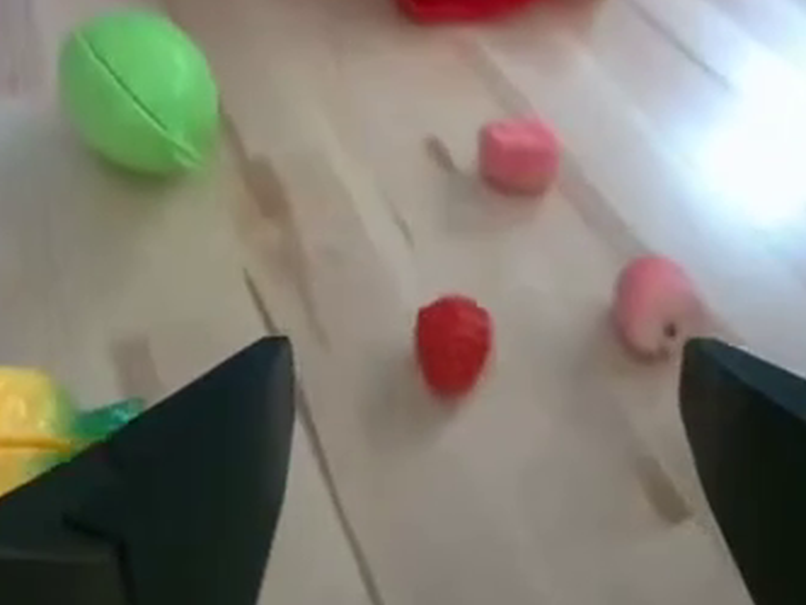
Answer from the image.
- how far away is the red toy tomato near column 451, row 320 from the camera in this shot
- 22.3 centimetres or so.
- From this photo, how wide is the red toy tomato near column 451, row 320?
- That'd be about 2.0 centimetres.
